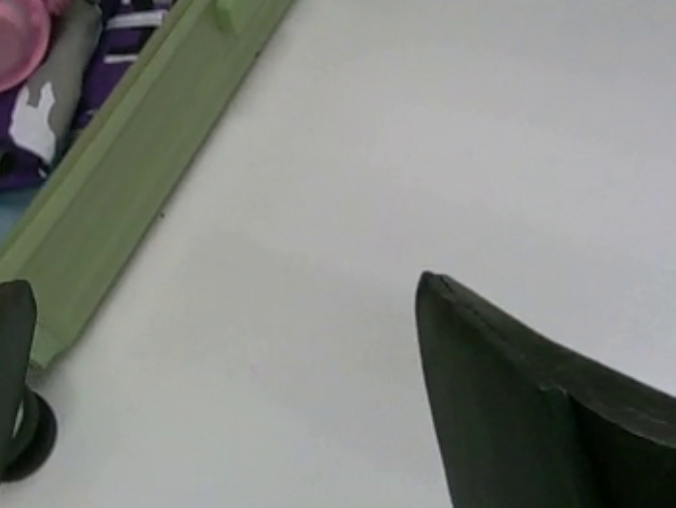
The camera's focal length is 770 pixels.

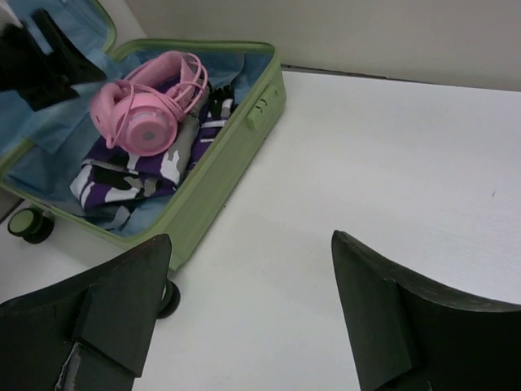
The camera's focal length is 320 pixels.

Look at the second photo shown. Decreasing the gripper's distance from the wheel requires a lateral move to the left.
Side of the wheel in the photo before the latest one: left.
